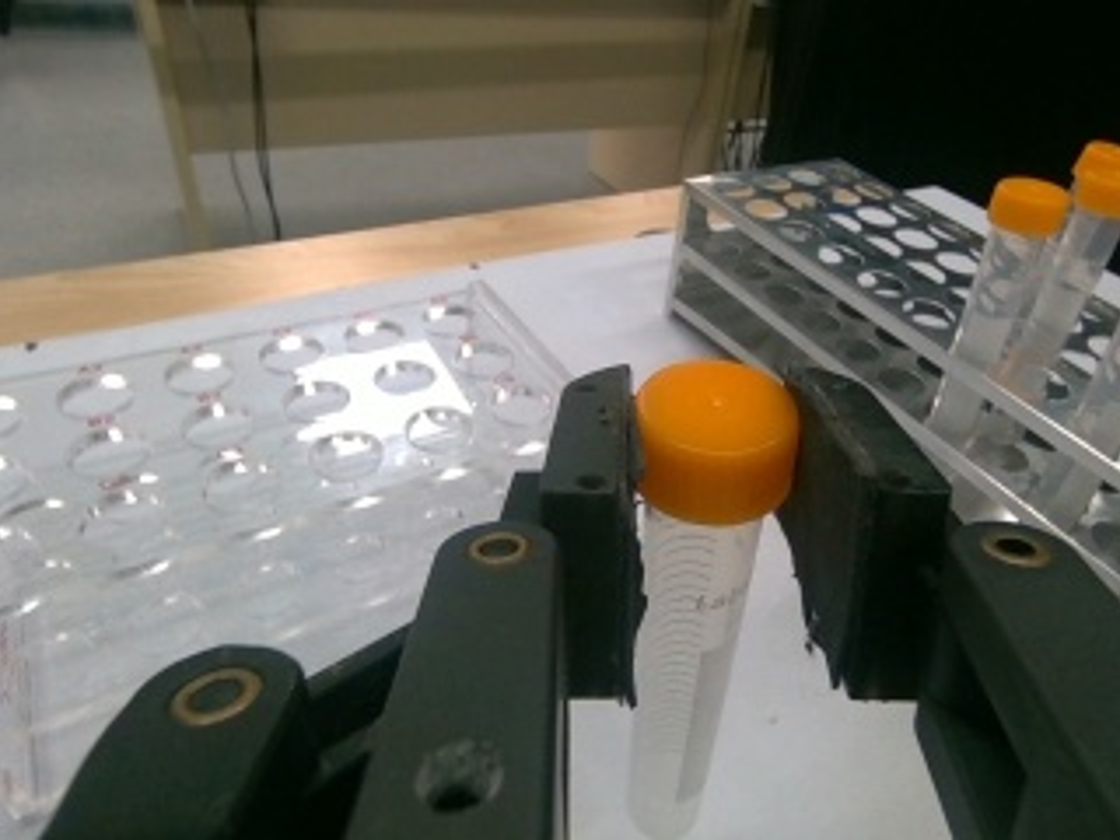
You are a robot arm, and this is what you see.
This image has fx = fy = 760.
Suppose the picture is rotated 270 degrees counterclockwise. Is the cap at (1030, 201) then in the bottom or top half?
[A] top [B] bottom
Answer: B
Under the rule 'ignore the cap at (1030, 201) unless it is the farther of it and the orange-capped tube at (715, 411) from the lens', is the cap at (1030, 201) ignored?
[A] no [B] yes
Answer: A
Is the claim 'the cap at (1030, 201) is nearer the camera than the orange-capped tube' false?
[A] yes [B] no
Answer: A
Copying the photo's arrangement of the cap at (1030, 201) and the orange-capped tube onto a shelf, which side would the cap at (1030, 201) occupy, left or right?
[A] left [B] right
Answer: B
